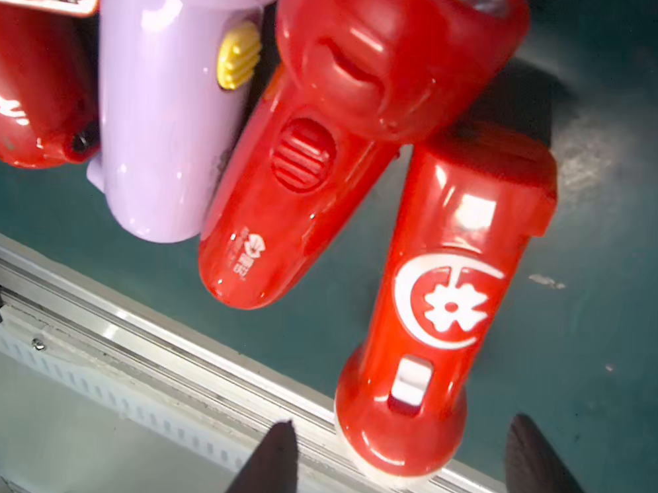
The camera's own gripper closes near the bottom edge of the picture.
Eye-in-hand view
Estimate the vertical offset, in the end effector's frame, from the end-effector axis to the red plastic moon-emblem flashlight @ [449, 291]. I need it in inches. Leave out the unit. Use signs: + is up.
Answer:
+0.7
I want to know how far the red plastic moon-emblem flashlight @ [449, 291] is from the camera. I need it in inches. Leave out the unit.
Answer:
4.5
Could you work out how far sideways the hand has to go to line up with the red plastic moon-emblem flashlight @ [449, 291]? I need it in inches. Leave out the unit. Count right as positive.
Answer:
+0.4
